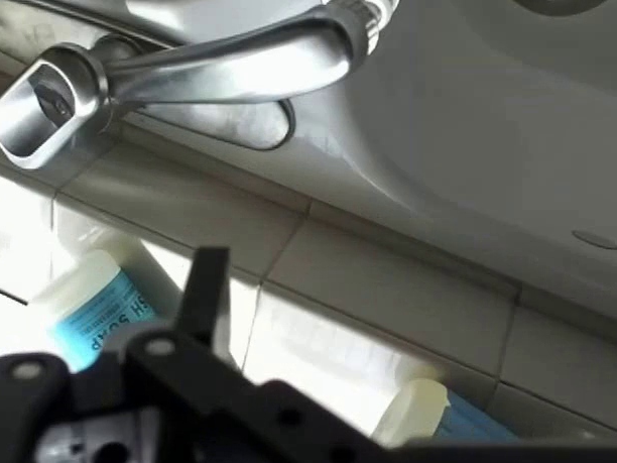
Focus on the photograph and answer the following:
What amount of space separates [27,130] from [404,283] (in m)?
0.263

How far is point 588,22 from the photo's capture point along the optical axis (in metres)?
0.618

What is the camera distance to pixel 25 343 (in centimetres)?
59.6

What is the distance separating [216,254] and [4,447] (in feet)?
0.220

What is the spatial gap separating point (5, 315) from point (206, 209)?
8.25 inches

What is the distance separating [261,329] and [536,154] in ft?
0.793

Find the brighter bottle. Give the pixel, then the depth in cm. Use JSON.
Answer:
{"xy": [101, 315], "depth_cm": 45.7}

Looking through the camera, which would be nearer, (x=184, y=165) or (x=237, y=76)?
(x=237, y=76)

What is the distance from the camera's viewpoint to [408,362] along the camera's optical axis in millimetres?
453

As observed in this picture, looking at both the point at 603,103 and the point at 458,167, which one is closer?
the point at 458,167

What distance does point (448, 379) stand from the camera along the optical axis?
450 millimetres

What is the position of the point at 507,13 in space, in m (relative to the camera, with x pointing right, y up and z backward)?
(0.172, 0.189, -0.636)

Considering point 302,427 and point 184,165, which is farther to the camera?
point 184,165

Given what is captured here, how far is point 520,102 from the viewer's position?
59.7 cm

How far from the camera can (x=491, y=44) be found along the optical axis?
2.086ft

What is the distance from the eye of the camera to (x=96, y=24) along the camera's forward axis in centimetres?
48.4

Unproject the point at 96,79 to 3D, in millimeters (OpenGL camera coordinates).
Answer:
(-129, 93, -442)

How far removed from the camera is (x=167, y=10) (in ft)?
1.526
